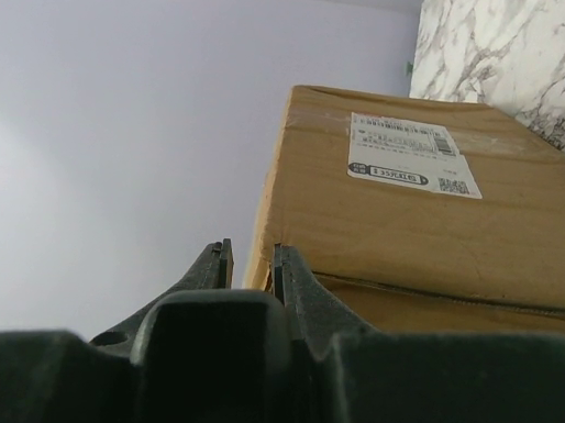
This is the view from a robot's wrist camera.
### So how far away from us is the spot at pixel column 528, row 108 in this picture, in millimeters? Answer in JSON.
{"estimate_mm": 371}

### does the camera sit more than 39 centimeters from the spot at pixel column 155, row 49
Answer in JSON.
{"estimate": true}

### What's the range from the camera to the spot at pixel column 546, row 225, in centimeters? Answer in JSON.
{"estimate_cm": 24.3}

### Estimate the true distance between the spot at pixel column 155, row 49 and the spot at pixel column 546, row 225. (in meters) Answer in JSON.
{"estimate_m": 0.772}

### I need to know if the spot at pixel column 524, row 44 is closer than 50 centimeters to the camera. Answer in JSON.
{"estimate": true}

